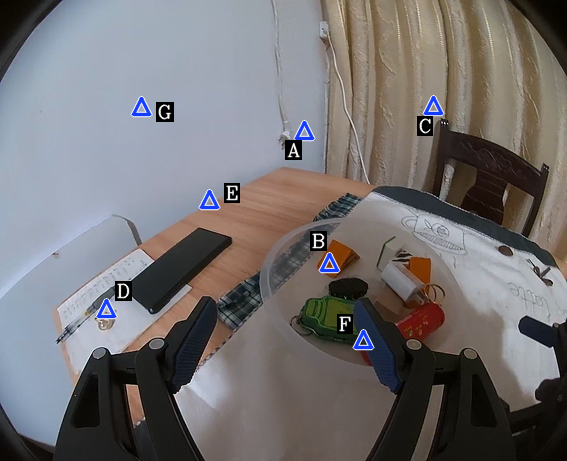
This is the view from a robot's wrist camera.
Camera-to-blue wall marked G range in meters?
0.267 m
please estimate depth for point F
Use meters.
0.094 m
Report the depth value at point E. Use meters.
0.475 m
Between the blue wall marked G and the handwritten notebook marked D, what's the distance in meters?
0.330 m
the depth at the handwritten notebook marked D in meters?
0.203 m
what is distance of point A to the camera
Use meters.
0.680 m
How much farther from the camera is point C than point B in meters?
0.183 m
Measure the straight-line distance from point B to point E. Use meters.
0.335 m
